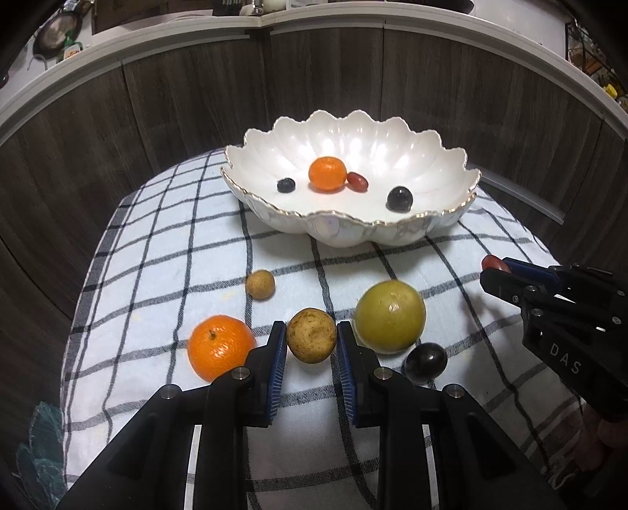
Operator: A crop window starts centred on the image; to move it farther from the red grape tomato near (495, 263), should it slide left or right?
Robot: left
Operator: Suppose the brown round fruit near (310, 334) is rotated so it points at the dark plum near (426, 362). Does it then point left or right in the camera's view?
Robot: right
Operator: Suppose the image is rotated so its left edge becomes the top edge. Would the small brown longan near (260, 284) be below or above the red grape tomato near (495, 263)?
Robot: above
